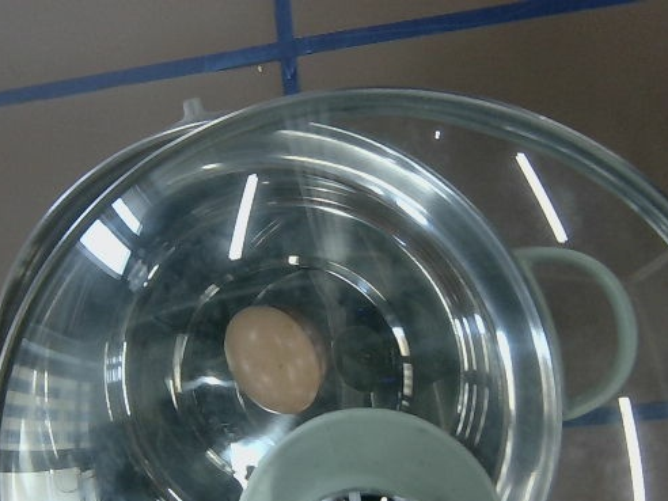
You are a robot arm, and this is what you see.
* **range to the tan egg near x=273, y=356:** 11.8in
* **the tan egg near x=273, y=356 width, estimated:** 2.2in
